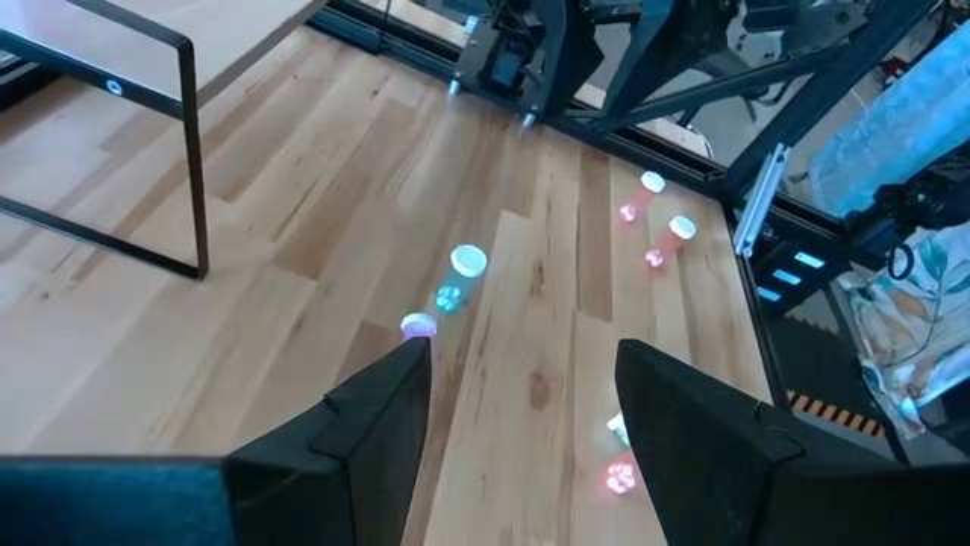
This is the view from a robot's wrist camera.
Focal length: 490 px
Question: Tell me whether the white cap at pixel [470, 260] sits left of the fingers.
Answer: Yes

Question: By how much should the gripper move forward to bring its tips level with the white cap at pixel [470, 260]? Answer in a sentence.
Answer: In the pointing direction, the distance still to close between the jaws and the white cap at pixel [470, 260] is 10.4 inches.

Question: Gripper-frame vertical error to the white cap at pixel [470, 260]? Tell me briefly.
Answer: Go 2.4 inches down.

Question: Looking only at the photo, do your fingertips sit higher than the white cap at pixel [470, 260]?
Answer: No.

